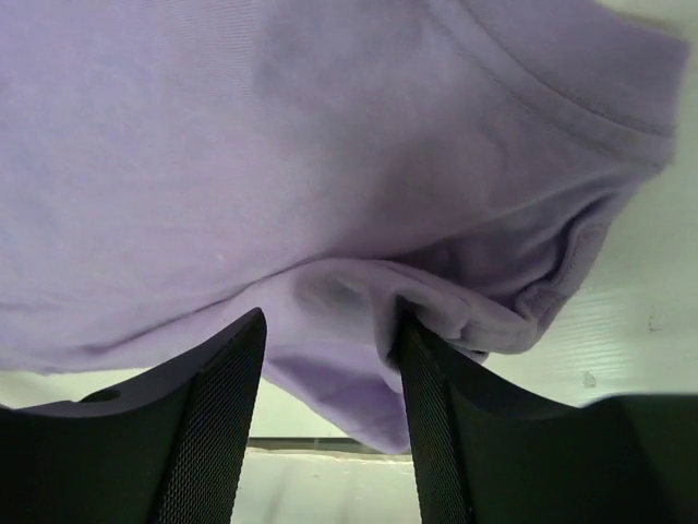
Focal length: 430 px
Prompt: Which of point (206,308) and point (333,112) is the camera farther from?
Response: Point (206,308) is farther.

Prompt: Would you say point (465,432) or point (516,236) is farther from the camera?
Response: Point (516,236) sits farther back.

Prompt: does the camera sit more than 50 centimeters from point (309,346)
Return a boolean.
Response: False

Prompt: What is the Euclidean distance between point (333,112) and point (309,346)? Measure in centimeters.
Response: approx 12.7 centimeters

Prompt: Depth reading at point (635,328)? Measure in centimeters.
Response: It's about 16.5 centimeters away.

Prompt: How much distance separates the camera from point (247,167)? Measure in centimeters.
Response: Around 15.8 centimeters.

